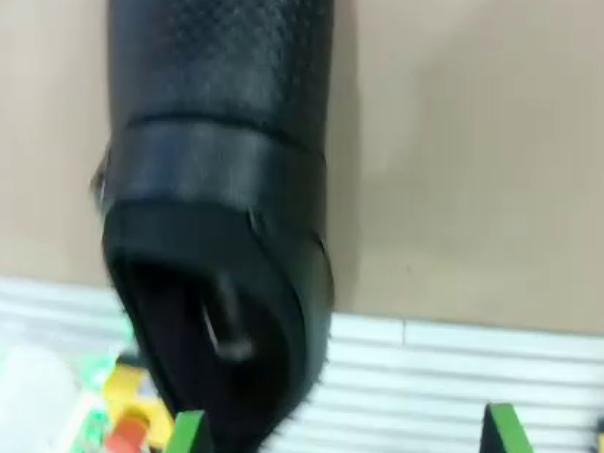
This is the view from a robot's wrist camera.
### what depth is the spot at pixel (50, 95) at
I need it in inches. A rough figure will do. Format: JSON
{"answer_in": 9}

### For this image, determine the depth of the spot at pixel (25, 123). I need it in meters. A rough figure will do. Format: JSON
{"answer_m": 0.25}

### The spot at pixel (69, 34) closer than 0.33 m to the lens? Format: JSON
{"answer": true}

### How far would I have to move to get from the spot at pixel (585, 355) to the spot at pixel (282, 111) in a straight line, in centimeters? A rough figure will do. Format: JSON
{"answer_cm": 38}

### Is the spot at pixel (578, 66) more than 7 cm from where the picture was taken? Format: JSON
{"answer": true}

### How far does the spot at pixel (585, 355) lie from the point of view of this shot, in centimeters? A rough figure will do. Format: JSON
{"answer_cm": 40}

